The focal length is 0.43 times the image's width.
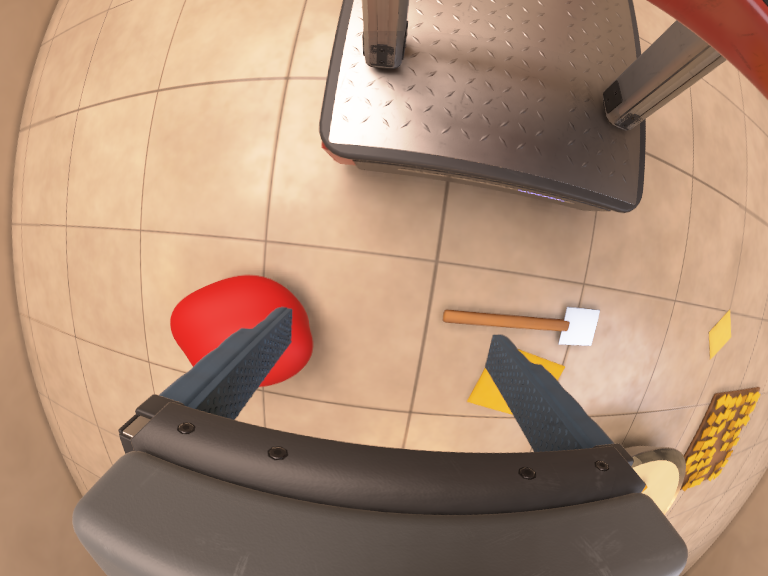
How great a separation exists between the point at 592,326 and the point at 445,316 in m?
0.363

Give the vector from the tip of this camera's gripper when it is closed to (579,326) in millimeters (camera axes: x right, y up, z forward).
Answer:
(442, -55, 449)

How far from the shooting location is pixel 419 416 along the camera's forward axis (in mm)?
719

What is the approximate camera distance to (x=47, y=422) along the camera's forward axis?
2.645ft

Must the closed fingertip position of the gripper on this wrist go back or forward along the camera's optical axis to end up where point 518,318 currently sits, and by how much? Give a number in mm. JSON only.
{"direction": "forward", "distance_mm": 444}

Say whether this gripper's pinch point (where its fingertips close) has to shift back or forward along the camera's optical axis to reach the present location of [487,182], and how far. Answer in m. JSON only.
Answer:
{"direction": "forward", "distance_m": 0.259}

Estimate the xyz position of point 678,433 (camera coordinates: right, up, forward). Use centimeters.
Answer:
(105.4, -52.1, 75.1)

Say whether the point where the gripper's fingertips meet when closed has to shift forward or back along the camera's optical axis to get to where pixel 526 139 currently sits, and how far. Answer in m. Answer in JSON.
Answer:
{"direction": "forward", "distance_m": 0.202}

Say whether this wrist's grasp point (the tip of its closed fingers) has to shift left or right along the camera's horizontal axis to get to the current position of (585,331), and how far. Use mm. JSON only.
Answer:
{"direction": "right", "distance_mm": 462}

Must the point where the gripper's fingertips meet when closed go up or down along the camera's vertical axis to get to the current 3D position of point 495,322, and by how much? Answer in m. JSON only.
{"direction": "down", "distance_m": 0.039}

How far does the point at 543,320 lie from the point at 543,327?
1.6 cm

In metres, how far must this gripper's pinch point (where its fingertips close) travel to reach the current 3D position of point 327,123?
0.342

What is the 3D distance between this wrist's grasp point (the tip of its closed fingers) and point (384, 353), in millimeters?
491

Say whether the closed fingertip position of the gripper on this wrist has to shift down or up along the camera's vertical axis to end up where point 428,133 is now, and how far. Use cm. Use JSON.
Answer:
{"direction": "up", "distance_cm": 24.4}

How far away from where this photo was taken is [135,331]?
0.692m

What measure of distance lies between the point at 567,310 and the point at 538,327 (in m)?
0.080

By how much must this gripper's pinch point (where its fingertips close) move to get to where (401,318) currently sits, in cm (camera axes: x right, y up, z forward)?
(3.1, -2.9, 46.2)

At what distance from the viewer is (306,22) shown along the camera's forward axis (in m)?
0.530

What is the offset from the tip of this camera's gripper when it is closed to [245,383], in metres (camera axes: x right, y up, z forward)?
(-0.066, -0.009, -0.075)

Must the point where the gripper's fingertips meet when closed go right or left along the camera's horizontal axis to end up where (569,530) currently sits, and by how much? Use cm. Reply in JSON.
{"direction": "right", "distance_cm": 3.2}
